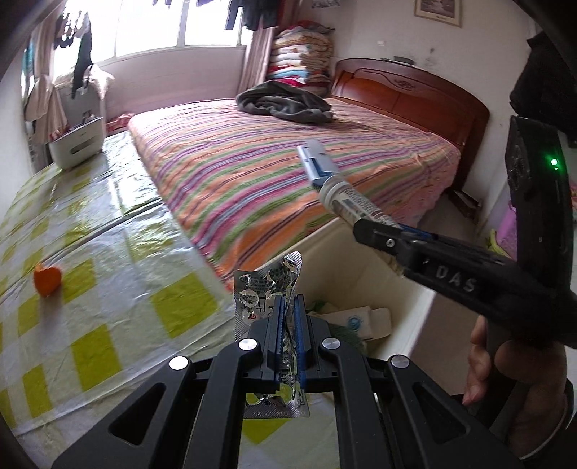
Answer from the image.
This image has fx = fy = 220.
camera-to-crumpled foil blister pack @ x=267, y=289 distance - 5.4 inches
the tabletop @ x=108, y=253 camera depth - 8.5 inches
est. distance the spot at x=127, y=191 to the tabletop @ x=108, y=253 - 6.6 inches
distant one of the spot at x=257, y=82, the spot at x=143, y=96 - the spot at x=257, y=82
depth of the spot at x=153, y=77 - 60.8 inches
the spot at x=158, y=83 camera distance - 64.1 inches
